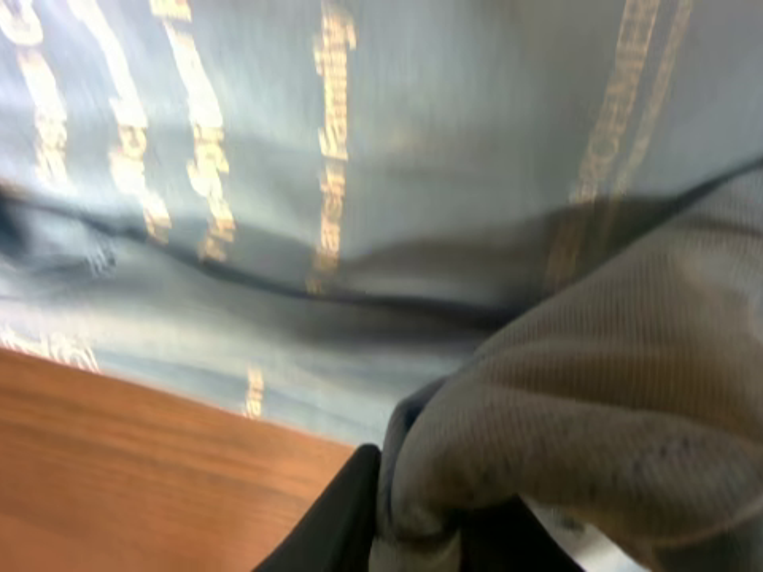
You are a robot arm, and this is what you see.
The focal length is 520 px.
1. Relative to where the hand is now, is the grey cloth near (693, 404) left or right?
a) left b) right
b
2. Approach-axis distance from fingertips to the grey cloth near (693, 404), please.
0.005 m
